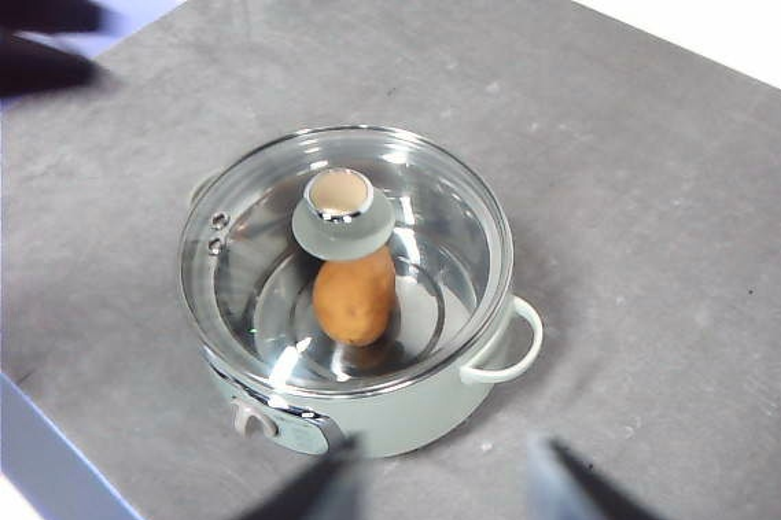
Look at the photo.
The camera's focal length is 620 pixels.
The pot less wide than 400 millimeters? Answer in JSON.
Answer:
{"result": true}
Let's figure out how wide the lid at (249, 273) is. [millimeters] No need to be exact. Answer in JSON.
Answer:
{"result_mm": 239}
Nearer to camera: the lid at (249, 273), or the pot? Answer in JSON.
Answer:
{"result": "pot"}
